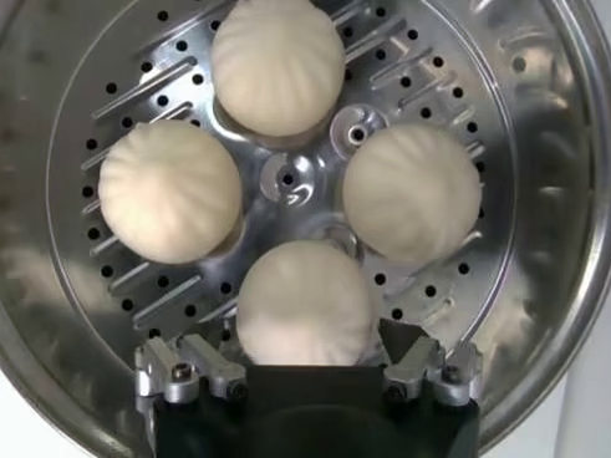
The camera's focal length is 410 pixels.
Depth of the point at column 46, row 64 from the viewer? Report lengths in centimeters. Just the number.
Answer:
21.2
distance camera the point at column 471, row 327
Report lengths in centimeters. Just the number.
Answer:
24.8
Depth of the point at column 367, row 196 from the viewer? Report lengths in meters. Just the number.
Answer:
0.215
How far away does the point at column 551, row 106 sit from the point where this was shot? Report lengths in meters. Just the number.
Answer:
0.214
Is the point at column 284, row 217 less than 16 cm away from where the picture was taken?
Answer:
No
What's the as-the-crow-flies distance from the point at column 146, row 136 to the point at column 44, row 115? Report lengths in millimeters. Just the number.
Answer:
74
